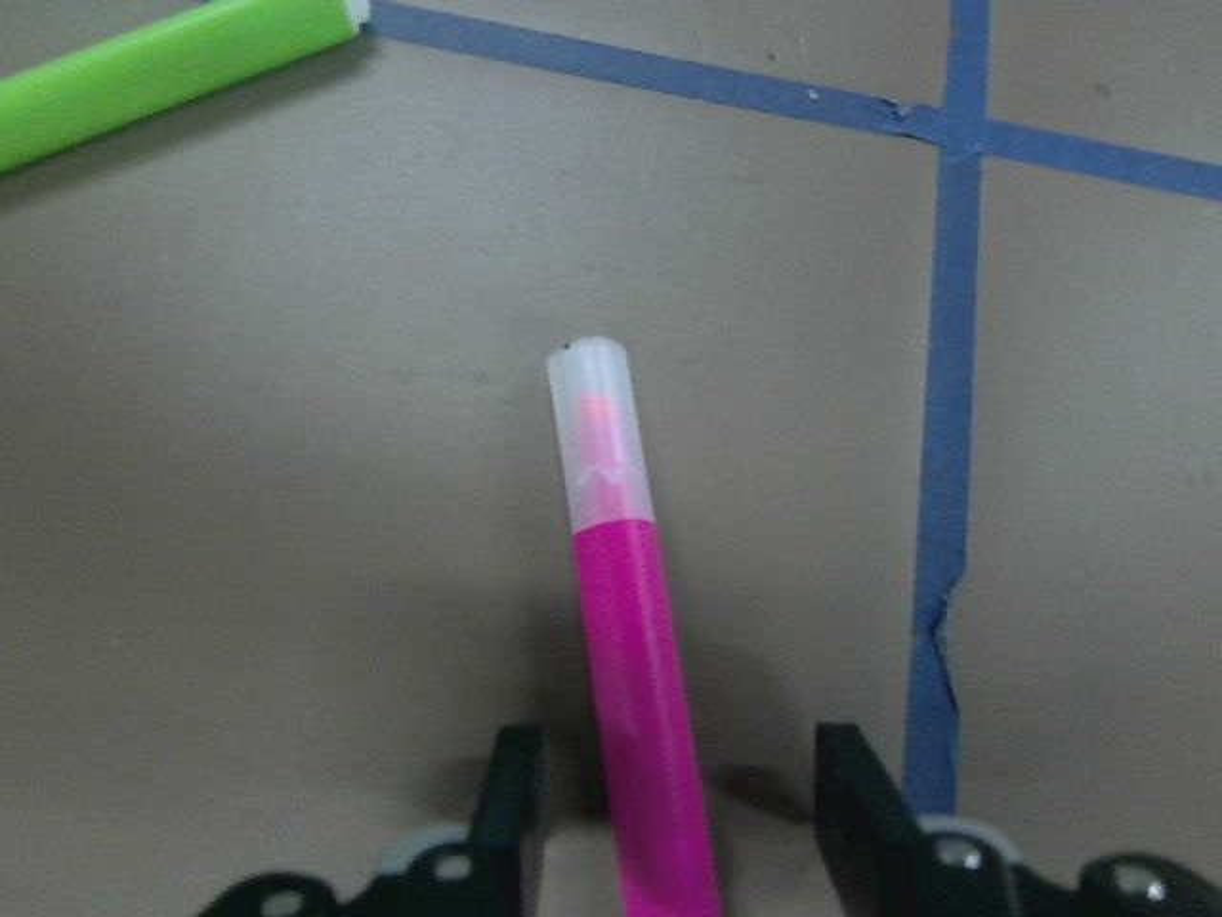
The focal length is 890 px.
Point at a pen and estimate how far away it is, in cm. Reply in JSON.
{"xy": [659, 820], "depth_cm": 14.3}
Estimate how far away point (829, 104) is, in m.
0.204
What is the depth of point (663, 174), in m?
0.195
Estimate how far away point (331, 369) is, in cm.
17.6
